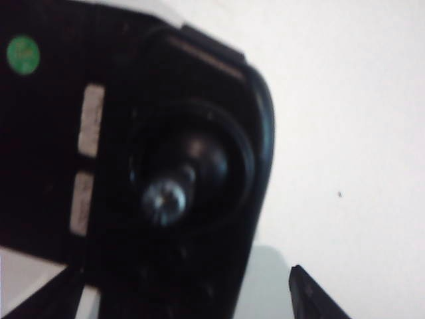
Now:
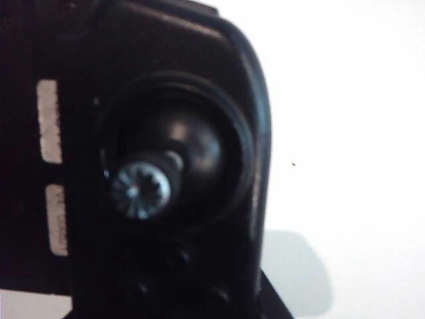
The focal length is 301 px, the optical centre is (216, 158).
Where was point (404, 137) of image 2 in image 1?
out of view
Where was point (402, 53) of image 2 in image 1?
out of view
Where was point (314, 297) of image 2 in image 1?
out of view
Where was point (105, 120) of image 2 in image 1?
moved
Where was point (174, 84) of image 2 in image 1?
moved
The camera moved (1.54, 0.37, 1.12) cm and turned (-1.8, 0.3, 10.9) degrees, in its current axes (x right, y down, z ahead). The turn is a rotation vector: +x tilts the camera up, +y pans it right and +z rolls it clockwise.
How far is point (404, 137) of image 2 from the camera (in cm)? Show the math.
Match in image 1: out of view, so can't triangulate
Depth by eye ~ 9.7 cm
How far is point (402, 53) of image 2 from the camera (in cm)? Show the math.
Match in image 1: out of view, so can't triangulate
Depth by eye ~ 8.9 cm
